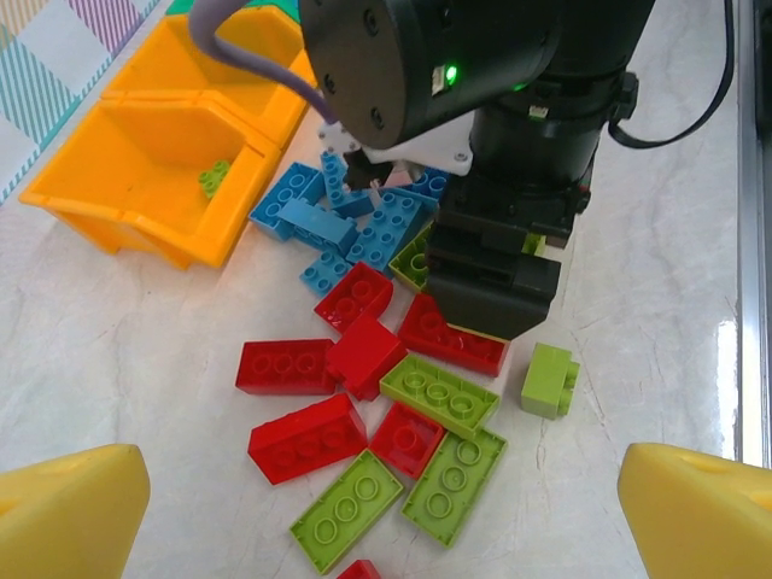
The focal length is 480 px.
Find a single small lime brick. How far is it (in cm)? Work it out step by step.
Location: (550, 376)
Opposite edges: (540, 416), (559, 348)
Span in pixels = √((559 - 540)² + (416 - 348)²) = 71 px
Real span ≈ 4.0 cm
Distance from the camera = focal length × real span / span in pixels = 480 × 4.0 / 71 = 27.0 cm
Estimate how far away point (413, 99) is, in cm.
12.3
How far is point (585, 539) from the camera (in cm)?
23.7
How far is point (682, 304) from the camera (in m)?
0.280
